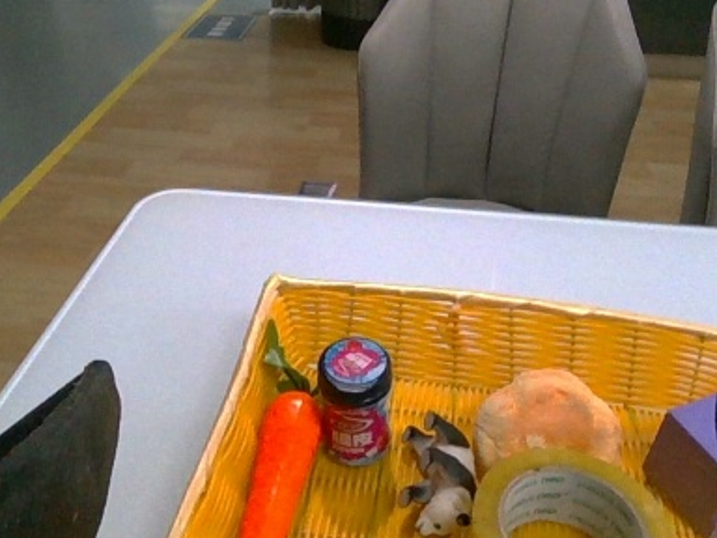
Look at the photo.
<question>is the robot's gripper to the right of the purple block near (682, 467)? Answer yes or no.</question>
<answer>No</answer>
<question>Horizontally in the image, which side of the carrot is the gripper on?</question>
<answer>Right</answer>
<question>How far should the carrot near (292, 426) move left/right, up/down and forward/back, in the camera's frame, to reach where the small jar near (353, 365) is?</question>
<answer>Right: 3.9 cm, then up: 4.3 cm, then back: 1.6 cm</answer>
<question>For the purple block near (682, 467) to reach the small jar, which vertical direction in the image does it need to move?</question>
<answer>Up</answer>
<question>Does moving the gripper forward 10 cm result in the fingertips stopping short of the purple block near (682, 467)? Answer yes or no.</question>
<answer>Yes</answer>
